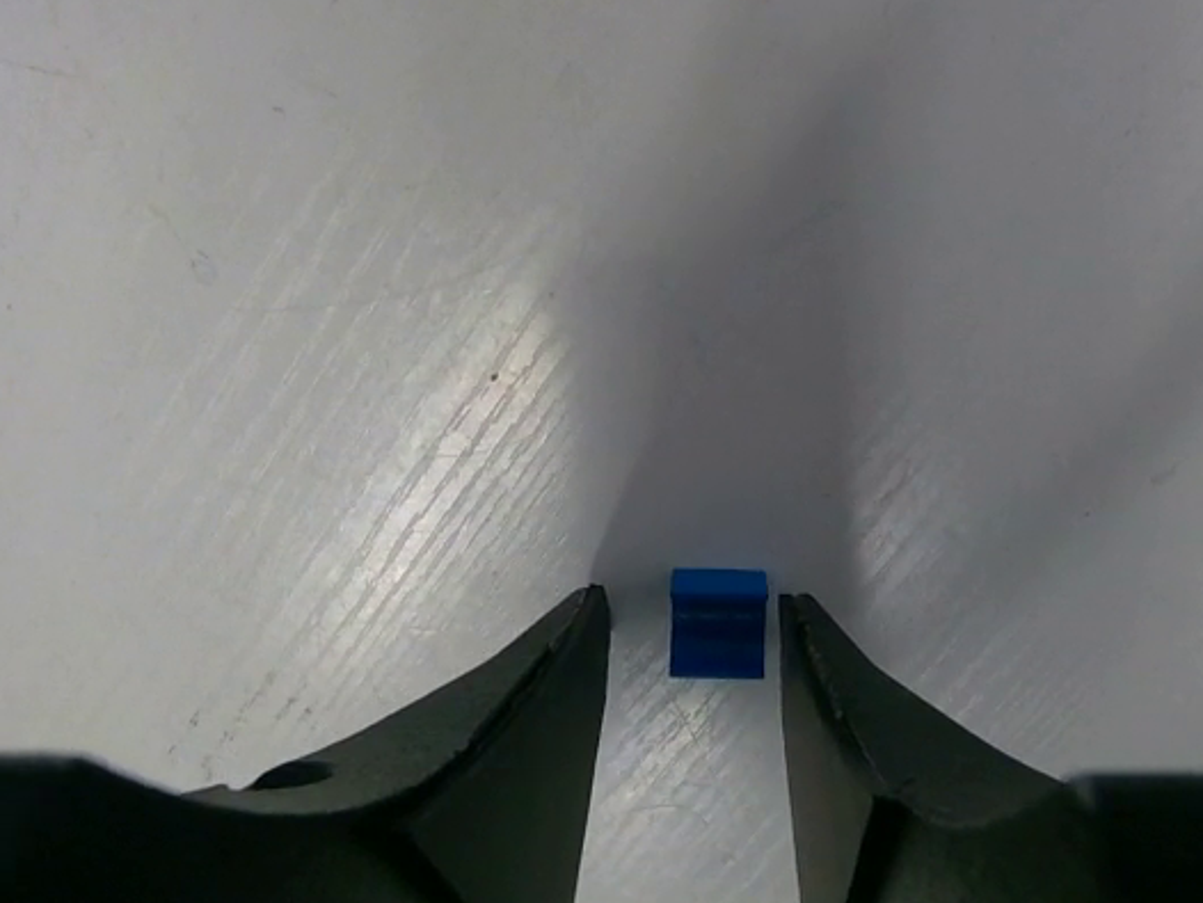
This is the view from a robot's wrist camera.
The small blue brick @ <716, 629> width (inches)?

0.6 in

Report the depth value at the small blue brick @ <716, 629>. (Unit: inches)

5.8 in

